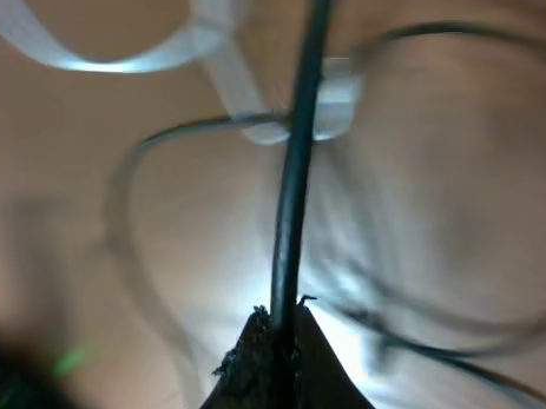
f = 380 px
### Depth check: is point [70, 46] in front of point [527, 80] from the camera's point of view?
No

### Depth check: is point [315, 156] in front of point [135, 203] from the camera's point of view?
Yes

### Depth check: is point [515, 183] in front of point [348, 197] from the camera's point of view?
Yes

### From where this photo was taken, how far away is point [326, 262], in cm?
Around 24.9 centimeters.

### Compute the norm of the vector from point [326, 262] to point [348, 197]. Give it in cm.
Looks like 4.5 centimeters.

